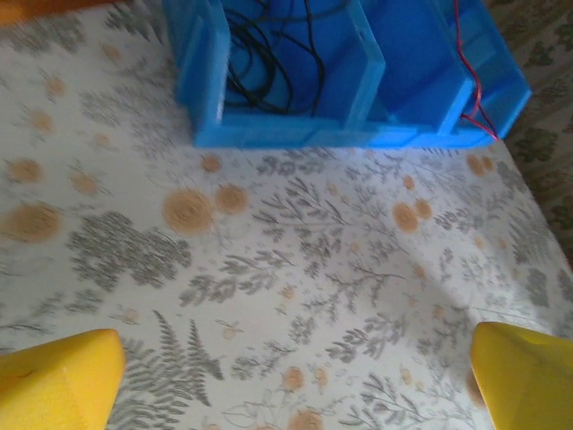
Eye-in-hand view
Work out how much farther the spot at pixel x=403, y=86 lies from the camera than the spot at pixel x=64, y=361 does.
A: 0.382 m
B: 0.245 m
A
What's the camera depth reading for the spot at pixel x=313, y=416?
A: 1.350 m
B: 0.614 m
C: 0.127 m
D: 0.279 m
D
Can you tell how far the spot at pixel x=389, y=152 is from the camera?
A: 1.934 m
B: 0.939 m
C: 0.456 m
C
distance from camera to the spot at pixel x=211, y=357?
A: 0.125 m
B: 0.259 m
B
